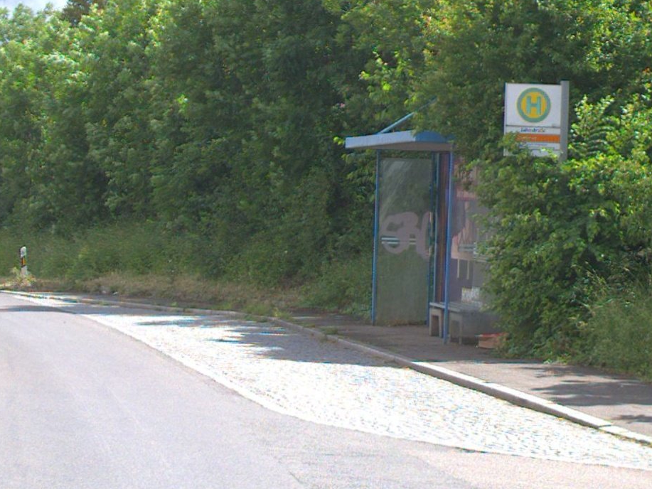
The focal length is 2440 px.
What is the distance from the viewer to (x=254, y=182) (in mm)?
54641

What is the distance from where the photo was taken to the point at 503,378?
87.1ft

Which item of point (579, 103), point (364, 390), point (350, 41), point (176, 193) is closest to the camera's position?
point (364, 390)

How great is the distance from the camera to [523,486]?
1590cm

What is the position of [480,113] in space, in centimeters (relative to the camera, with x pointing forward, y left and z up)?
(3221, -204, 172)

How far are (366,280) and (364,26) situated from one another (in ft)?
16.6

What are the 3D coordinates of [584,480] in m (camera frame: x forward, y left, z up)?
(16.77, -1.78, -1.61)

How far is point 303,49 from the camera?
46409 millimetres

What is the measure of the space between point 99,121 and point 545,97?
120 ft

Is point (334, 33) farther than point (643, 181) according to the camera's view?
Yes

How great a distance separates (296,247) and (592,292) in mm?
19199

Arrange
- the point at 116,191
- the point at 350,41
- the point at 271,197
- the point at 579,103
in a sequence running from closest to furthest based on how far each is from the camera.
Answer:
the point at 579,103, the point at 350,41, the point at 271,197, the point at 116,191

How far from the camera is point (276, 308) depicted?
137 ft

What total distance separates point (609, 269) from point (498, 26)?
3.56 meters

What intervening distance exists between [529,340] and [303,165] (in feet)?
52.8

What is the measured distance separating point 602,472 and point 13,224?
61068 millimetres

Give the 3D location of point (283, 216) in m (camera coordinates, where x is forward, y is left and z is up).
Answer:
(51.95, 0.91, 0.59)

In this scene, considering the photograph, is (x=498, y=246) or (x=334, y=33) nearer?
(x=498, y=246)

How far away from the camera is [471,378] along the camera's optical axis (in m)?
27.0

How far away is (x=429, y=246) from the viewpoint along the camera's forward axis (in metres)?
37.3

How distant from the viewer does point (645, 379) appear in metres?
26.6

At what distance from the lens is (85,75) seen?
64.7m

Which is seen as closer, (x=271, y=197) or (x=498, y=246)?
(x=498, y=246)
